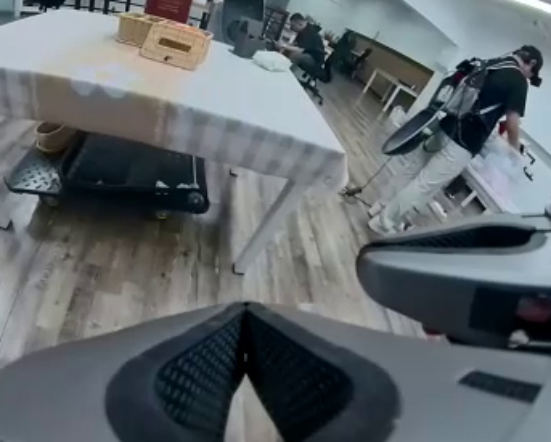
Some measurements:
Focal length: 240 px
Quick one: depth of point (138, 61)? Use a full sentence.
From the lens, point (138, 61) is about 487 millimeters away.

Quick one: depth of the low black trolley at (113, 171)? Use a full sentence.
From the lens, the low black trolley at (113, 171) is about 868 millimeters away.

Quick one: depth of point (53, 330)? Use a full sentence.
From the lens, point (53, 330) is about 585 millimeters away.

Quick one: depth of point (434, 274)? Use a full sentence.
From the lens, point (434, 274) is about 87 millimeters away.

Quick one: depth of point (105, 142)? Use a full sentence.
From the lens, point (105, 142) is about 942 millimeters away.

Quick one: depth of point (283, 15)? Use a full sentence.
From the lens, point (283, 15) is about 3022 millimeters away.

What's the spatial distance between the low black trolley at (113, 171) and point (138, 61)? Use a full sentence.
The distance separating the low black trolley at (113, 171) and point (138, 61) is roughly 547 millimeters.

